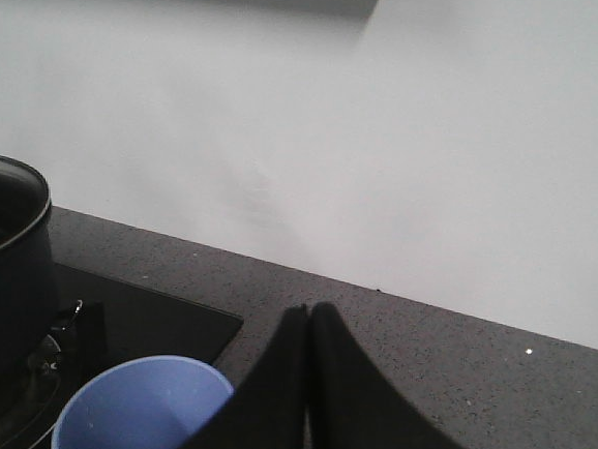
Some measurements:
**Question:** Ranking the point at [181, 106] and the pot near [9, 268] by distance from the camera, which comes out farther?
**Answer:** the point at [181, 106]

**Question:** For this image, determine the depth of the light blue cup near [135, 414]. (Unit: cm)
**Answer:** about 28.2 centimetres

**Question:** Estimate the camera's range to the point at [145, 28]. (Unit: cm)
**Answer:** about 50.4 centimetres

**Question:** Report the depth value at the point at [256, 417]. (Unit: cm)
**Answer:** about 7.2 centimetres

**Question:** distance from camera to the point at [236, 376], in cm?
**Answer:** about 41.8 centimetres

